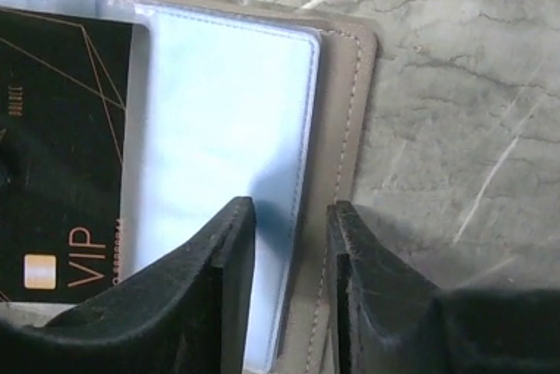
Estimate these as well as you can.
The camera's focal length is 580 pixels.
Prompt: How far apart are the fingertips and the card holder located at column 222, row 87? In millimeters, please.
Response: 38 millimeters

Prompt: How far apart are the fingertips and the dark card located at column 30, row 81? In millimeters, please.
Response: 78 millimeters

